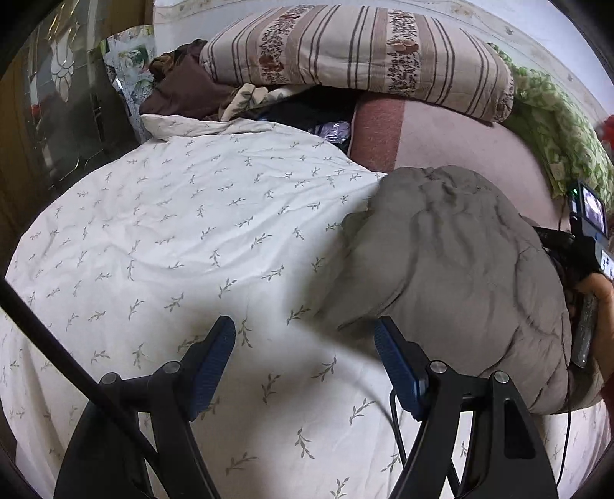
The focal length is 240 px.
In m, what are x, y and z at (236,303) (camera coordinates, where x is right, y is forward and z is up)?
(-0.065, 0.213, -0.043)

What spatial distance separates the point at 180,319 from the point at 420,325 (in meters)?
0.20

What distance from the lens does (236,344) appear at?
0.19 metres

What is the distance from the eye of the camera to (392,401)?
0.544 ft

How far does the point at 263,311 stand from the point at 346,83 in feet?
1.56

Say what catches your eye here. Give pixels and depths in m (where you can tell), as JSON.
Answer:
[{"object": "sheet", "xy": [184, 230], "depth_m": 0.276}, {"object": "jacket", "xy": [461, 276]}]

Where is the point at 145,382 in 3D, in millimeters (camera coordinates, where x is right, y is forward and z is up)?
(-57, 61, -44)

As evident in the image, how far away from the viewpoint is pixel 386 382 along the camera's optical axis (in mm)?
179

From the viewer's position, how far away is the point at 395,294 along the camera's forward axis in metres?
0.14

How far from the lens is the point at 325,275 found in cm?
25.4

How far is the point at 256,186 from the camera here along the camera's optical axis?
352 millimetres

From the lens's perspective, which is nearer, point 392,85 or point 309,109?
point 392,85

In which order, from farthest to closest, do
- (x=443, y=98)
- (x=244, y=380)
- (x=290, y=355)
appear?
(x=443, y=98) > (x=290, y=355) > (x=244, y=380)

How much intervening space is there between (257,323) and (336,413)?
0.10 meters

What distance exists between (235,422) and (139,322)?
13.0cm

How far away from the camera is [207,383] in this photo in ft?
0.23

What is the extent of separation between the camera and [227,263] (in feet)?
0.80

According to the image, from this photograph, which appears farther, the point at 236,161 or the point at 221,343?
the point at 236,161
